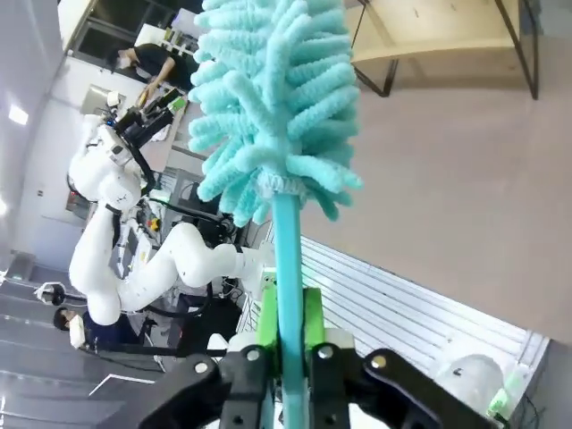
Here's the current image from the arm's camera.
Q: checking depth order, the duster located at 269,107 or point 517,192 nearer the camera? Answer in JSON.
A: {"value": "duster located at 269,107"}
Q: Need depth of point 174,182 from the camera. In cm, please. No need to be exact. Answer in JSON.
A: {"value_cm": 233}
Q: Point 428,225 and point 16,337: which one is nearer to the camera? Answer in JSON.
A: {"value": "point 428,225"}
